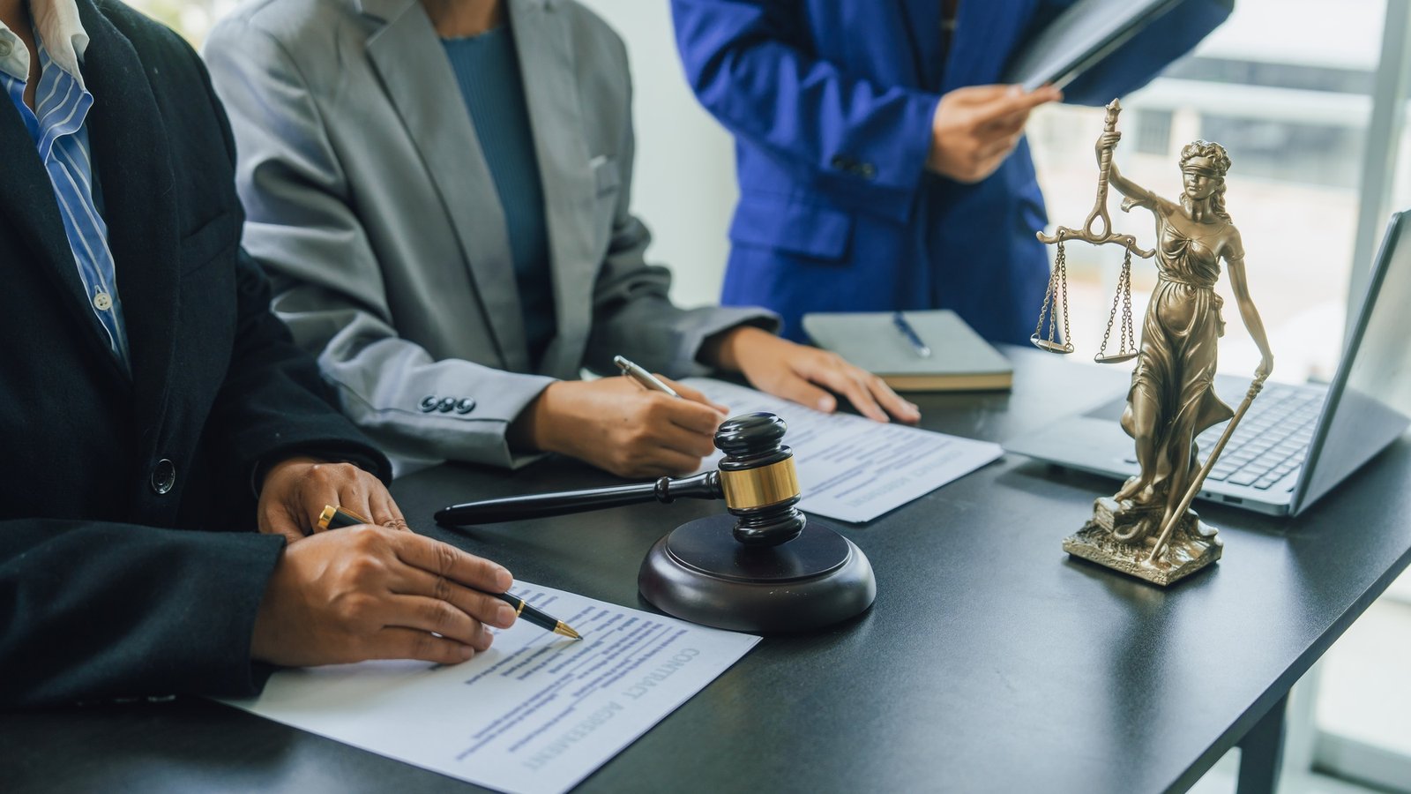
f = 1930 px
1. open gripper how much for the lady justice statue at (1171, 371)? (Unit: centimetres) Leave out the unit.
11.9
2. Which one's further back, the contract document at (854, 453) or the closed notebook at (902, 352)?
closed notebook
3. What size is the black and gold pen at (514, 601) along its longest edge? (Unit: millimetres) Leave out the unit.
143
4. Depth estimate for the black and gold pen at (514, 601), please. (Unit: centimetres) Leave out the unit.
94.0
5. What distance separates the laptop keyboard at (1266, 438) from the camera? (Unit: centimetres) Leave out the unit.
120.9
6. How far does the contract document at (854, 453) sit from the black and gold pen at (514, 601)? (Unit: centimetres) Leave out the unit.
34.0
